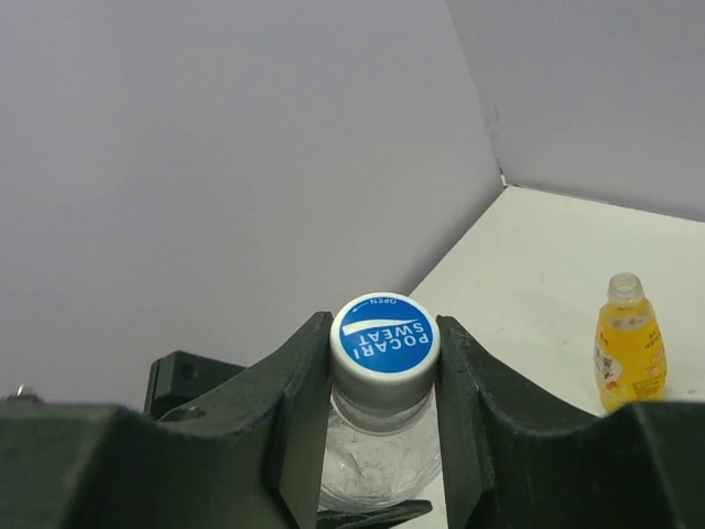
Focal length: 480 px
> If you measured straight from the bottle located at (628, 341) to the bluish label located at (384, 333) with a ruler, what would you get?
about 0.412 meters
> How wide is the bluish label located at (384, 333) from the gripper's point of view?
about 0.024 meters
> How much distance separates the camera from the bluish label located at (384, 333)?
about 0.125 meters
